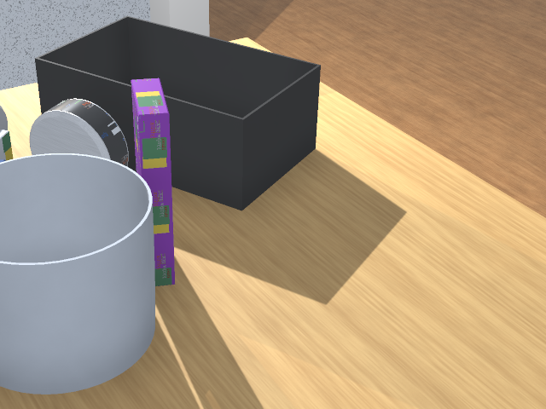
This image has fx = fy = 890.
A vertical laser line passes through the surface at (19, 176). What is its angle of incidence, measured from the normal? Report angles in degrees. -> 90 deg
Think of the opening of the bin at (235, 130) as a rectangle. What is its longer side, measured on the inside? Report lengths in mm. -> 225 mm
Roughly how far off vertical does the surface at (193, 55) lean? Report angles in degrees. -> 0 deg
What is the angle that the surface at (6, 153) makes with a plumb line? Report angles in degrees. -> 0 deg
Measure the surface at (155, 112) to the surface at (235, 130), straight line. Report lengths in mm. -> 143 mm
